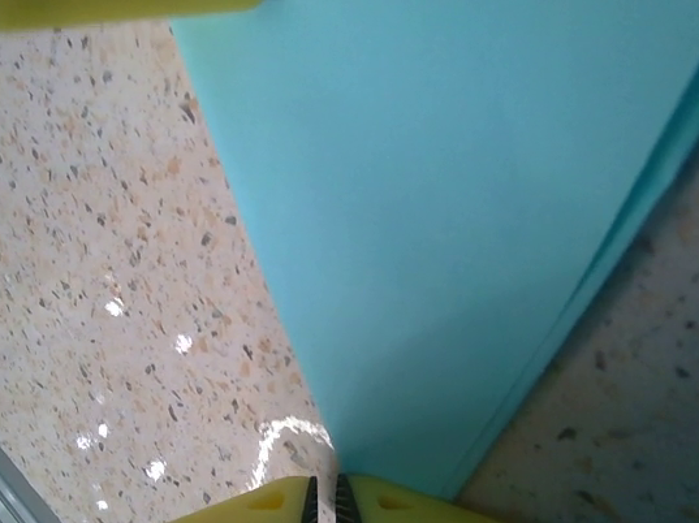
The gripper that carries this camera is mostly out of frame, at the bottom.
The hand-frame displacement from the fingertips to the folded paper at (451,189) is one centimetre right, six centimetres up and one centimetre back.
